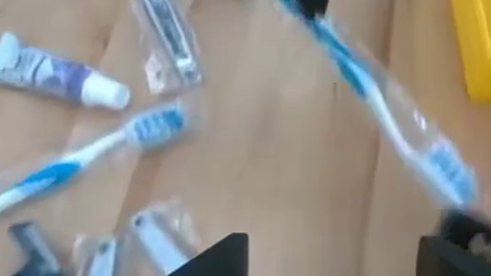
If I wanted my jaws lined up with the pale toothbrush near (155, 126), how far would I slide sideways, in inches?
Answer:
3.7 inches to the left
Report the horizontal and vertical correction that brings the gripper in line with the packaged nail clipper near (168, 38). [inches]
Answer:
3.7 inches to the left / 1.2 inches up
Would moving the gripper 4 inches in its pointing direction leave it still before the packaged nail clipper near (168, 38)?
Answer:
yep
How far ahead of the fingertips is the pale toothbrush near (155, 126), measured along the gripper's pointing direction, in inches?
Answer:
~6.5 inches
